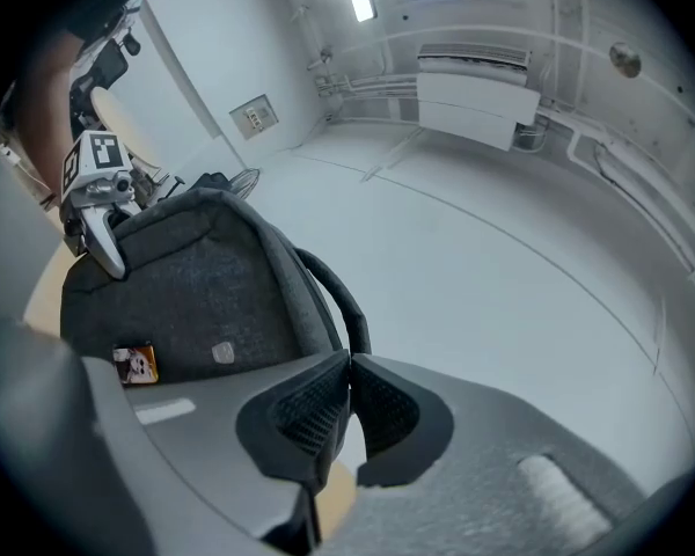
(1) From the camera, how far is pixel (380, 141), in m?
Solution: It's roughly 1.490 m from the lens.
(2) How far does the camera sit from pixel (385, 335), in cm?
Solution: That's 70.4 cm.
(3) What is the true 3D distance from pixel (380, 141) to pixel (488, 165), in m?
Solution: The distance is about 1.059 m.
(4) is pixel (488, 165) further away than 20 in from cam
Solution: Yes
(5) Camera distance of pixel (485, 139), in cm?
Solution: About 84.7 cm.
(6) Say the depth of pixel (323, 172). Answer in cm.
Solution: 146.9 cm from the camera.
